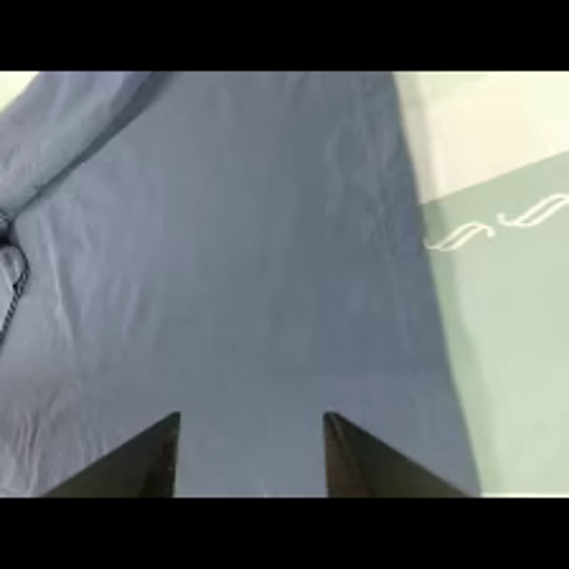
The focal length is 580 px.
Prompt: Does the spot at pixel (301, 194) lie beyond 28 inches of the camera?
A) No B) Yes
Response: A

Prompt: how far between the spot at pixel (237, 97) and the spot at pixel (372, 397)
A) 7.3 inches B) 13.1 inches
Response: A

Prompt: For the spot at pixel (372, 397) and the spot at pixel (494, 174), whose distance to the camera is larger?
A) the spot at pixel (494, 174) B) the spot at pixel (372, 397)
Response: B

Prompt: What's the 3D distance the spot at pixel (301, 194) to the spot at pixel (107, 97)?
A) 3.9 inches B) 13.8 inches C) 7.3 inches
Response: C

Prompt: What's farther from the viewpoint: the spot at pixel (107, 97) or the spot at pixel (455, 328)?
A) the spot at pixel (107, 97) B) the spot at pixel (455, 328)
Response: A

Prompt: does the spot at pixel (237, 97) exceed 20 inches in distance from the camera
A) Yes B) No
Response: B

Prompt: Guess how far the spot at pixel (247, 143) is from the lens.
A) 8.6 inches B) 13.1 inches
Response: B

